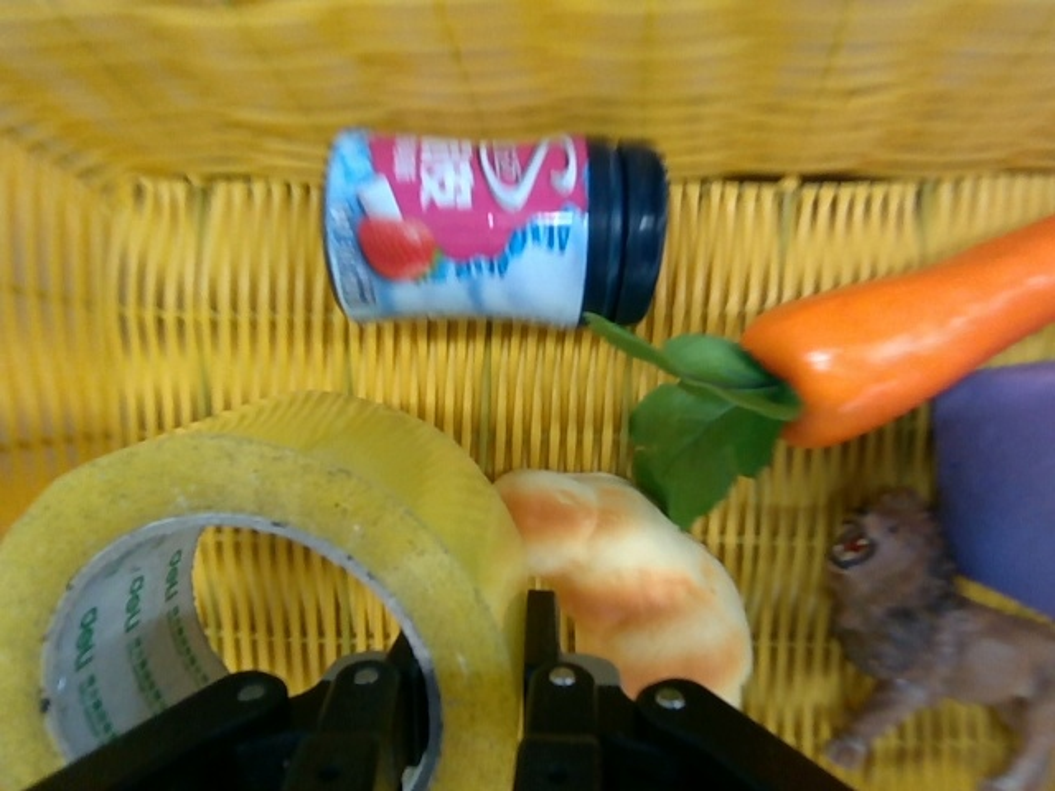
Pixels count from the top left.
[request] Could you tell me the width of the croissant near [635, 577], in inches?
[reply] 1.8 inches
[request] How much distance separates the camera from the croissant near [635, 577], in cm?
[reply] 17.2 centimeters
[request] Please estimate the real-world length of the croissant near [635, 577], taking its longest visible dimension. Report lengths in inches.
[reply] 3.5 inches
